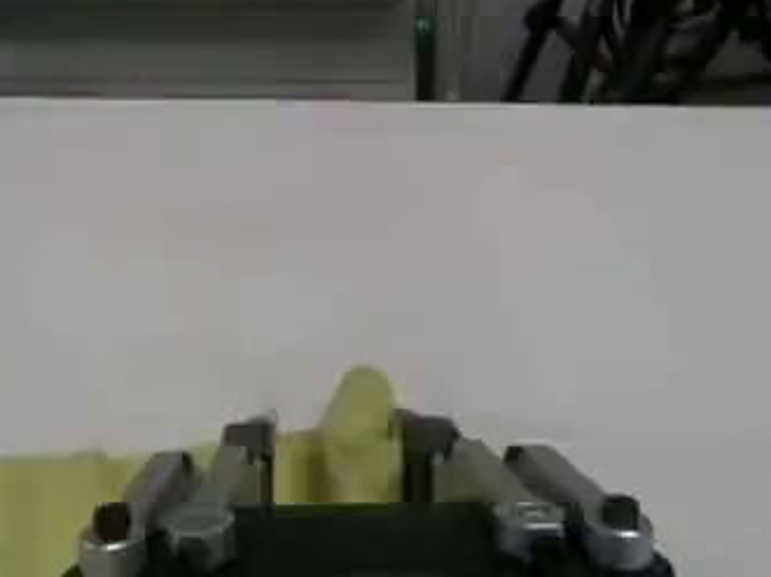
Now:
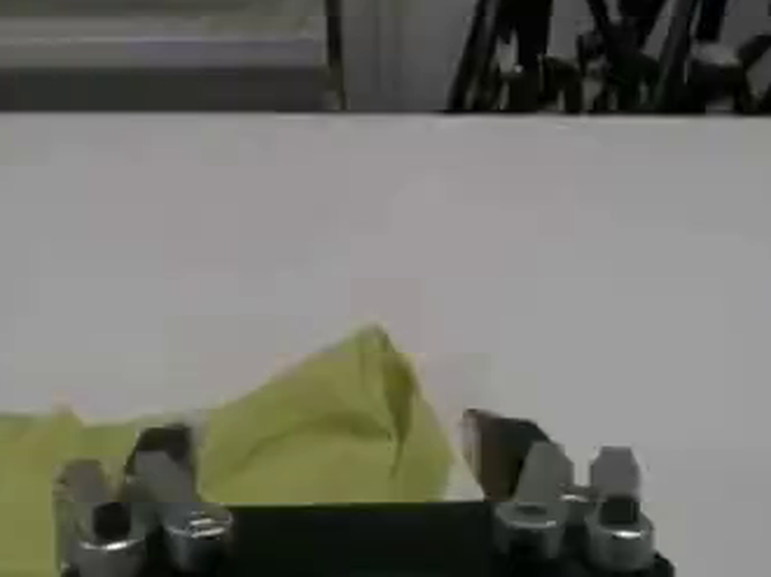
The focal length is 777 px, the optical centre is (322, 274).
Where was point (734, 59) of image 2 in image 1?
out of view
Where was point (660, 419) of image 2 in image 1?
out of view
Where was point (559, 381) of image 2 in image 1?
out of view
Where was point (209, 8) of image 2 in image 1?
out of view
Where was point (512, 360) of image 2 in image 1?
out of view
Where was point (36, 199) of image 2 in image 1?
out of view
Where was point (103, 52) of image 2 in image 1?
out of view
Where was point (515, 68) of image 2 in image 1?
out of view
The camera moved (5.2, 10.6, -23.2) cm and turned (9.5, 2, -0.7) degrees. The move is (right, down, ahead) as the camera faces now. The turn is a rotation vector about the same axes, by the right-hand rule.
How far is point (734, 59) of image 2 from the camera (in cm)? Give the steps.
In image 1: out of view, so can't triangulate
Estimated depth ≈ 113.6 cm
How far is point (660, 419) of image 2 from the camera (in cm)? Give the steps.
In image 1: out of view, so can't triangulate
Estimated depth ≈ 30.6 cm
